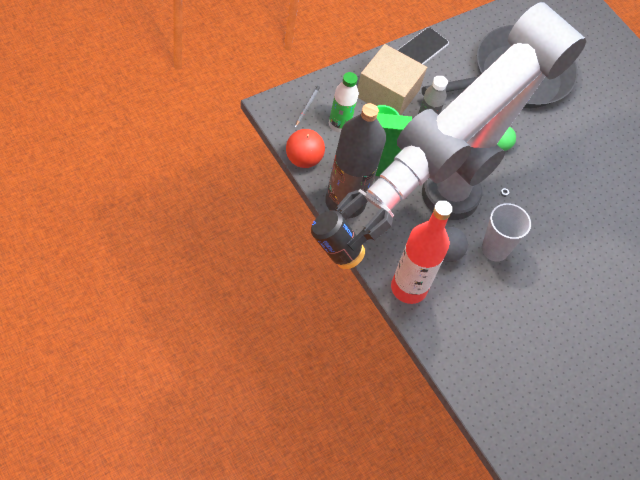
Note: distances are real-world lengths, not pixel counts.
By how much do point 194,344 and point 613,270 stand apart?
1189mm

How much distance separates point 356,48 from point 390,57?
3.908 ft

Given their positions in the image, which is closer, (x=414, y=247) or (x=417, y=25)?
(x=414, y=247)

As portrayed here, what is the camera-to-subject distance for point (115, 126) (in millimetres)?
3082

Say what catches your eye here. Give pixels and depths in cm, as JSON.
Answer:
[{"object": "cup", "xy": [507, 225], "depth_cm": 205.0}, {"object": "bottle", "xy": [356, 157], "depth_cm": 188.7}]

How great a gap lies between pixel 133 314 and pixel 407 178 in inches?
47.24

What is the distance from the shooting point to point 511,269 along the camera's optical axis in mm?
2059

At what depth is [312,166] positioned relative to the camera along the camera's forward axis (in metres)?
2.100

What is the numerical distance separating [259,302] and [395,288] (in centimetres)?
92.0

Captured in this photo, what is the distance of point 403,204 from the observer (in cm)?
210.8

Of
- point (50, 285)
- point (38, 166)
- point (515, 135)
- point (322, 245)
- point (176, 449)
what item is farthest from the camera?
point (38, 166)

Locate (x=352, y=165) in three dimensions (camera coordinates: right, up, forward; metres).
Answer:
(0.063, 0.144, 1.912)

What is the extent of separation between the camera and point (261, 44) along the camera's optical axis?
3.327 meters

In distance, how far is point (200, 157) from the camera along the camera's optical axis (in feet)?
10.046

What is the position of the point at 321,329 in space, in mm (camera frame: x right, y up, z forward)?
(4, -255, 2813)

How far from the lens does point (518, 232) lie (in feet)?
6.666

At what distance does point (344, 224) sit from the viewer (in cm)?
180.3

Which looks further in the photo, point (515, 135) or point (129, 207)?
point (129, 207)
